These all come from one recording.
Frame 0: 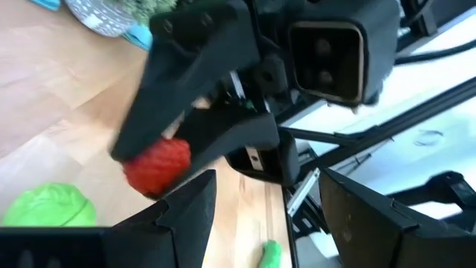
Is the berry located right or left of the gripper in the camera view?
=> left
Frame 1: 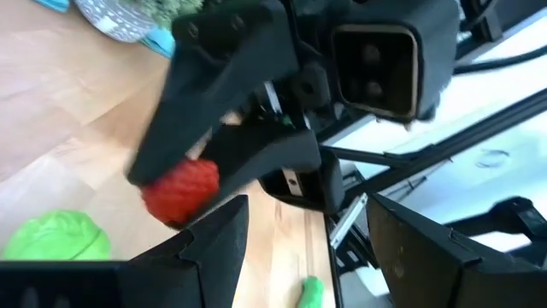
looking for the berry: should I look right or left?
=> left
